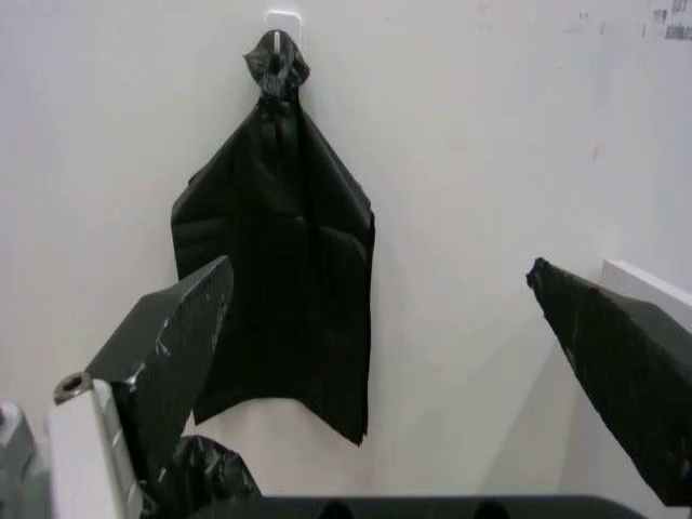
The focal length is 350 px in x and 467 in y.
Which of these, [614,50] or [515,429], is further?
[515,429]

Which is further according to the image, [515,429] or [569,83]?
[515,429]

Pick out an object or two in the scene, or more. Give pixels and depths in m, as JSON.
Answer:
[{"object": "garbage bag", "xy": [205, 477], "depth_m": 0.377}]

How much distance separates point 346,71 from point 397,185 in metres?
0.141

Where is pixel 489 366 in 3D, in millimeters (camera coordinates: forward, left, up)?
(577, -245, -130)

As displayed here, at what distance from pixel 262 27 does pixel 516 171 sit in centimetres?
39.5

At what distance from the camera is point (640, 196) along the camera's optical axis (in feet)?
1.678

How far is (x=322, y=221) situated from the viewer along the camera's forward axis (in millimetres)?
492

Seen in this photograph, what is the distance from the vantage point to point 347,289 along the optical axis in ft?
1.581

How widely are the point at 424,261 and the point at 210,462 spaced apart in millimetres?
358

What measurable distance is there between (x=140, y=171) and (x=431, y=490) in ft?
2.079

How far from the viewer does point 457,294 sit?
1.816 ft

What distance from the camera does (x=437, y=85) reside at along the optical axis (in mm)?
492

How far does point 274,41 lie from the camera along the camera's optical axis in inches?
17.95

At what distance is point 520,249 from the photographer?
53.4cm

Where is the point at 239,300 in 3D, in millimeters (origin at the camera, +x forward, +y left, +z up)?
(537, 156, -45)

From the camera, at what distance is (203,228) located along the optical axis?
491 mm
